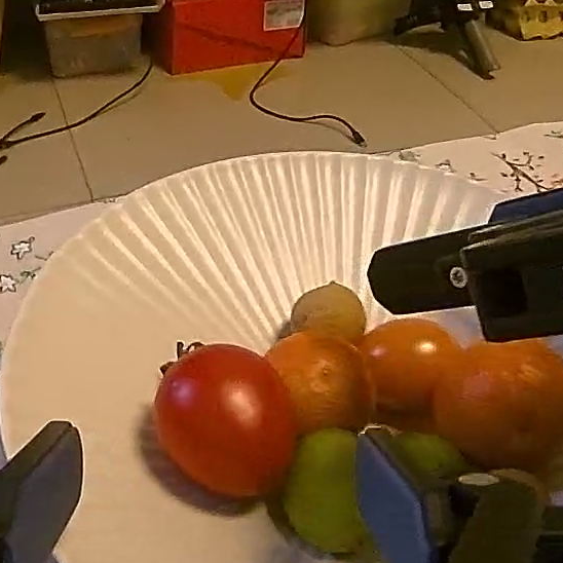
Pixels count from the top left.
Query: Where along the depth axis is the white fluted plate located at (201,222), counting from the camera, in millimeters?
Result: ~265 millimeters
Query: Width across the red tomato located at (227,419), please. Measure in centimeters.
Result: ~3.9 centimeters
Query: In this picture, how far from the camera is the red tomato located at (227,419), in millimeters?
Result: ~186 millimeters
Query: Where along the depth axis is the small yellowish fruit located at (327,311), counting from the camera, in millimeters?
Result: ~238 millimeters
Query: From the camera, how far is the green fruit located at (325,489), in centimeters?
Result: ~18.8 centimeters
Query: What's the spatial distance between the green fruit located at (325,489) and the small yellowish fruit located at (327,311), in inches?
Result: ~2.6 inches
